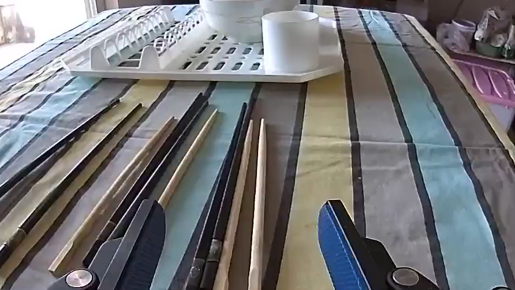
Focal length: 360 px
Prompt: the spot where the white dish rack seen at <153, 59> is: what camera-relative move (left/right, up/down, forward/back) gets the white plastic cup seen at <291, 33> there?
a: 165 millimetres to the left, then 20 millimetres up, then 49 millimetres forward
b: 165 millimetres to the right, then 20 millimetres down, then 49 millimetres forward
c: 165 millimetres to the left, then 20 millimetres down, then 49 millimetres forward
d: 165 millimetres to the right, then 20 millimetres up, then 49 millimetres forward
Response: c: 165 millimetres to the left, then 20 millimetres down, then 49 millimetres forward

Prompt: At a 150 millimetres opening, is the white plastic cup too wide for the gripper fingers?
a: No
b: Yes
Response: a: No

